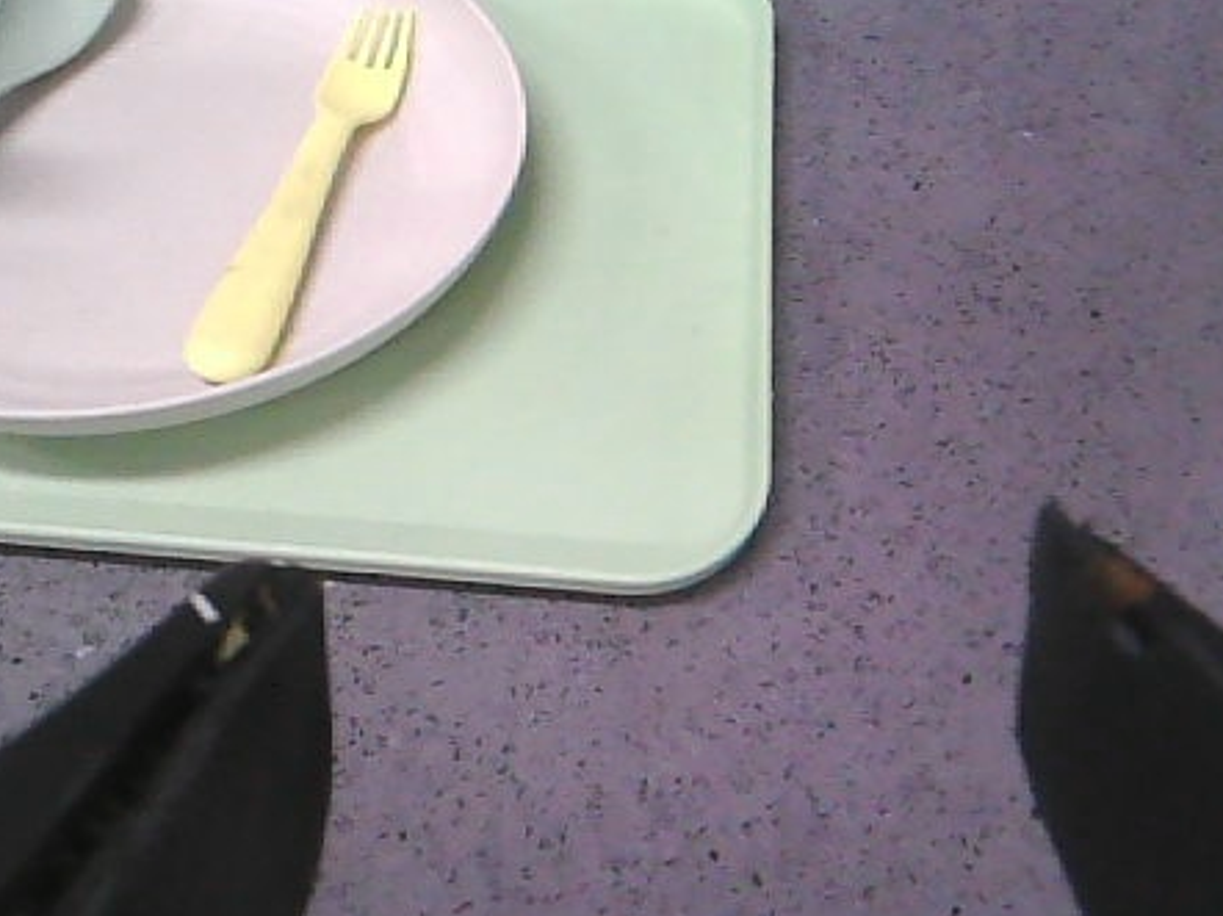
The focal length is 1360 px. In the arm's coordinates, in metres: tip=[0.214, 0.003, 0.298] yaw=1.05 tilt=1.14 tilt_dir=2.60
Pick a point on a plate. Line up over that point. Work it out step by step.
Plate: at (95, 283)
Going straight down, the gripper lands: below the picture
Offset right in the picture ~ -0.155 m
Offset up in the picture ~ 0.216 m
Picture right, in the arm's axes = (cos(yaw), sin(yaw)) = (cos(1.05), sin(1.05)) = (0.498, 0.867)
Picture up, in the arm's axes = (-sin(yaw), cos(yaw)) = (-0.867, 0.498)
Move = offset right * picture right + offset up * picture up = -0.155 * (0.498, 0.867) + 0.216 * (-0.867, 0.498) = (-0.264, -0.027) m
Goal = tip + move = (0.214, 0.003) + (-0.264, -0.027) = (-0.050, -0.024) m
Length of the move = sqrt((-0.264)**2 + (-0.027)**2) = 0.265 m
Lined up to begin with (within 0.02 m)? 0.265 >= 0.02, so no
